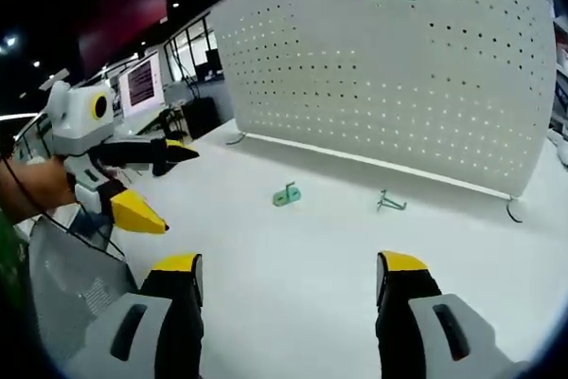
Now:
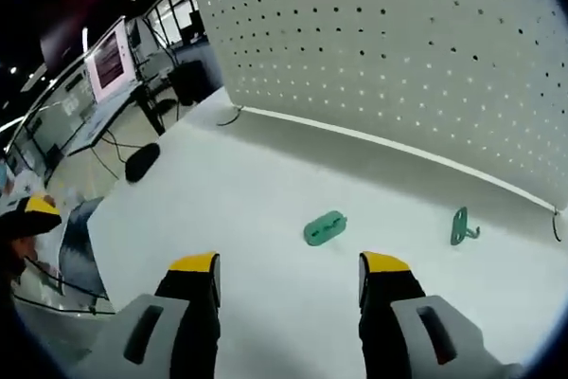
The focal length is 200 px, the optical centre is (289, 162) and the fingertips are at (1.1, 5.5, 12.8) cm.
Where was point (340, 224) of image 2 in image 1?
[298, 194]
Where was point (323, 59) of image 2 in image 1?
[314, 99]
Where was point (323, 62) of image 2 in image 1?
[314, 101]
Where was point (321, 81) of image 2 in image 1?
[311, 114]
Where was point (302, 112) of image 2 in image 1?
[294, 137]
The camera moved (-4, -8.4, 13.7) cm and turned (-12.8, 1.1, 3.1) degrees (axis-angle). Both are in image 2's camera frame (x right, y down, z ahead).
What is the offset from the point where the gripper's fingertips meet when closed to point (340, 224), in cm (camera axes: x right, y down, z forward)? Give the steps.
Match in image 1: (298, 194)
Lens distortion: small
Corrected for the turn = (298, 194) rotated by (12.8, -1.1, -3.1) degrees = (295, 149)
Parallax in y = 149 − 224 = -75 px
Pixels from centre = 149 − 162 = -13 px
Depth = (focal length × move down − pixels from centre × move ahead) / parallax = (200 × (-8.4) − (-13) × 13.7) / (-75) = (-1680 − (-178.1)) / (-75) = -1501.9 / (-75) = 20.0 cm
Right of the camera ≈ 5.4 cm
Down from the camera ≈ 6.5 cm
From the fingertips = (right, down, depth) − fingertips = (5.4, 6.5, 20.0) − (1.1, 5.5, 12.8) = (4.3, 1.0, 7.2) cm
Between the fingers? no
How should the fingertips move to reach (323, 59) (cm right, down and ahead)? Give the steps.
Match in image 1: (314, 99)
Lens distortion: too large to triangulate
Estimated depth ≈ 22.3 cm
Right of the camera ≈ 4.1 cm
Down from the camera ≈ -12.8 cm
From the fingertips = (right, down, depth) − fingertips = (4.1, -12.8, 22.3) − (1.1, 5.5, 12.8) = (3.0, -18.3, 9.5) cm
Between the fingers? no
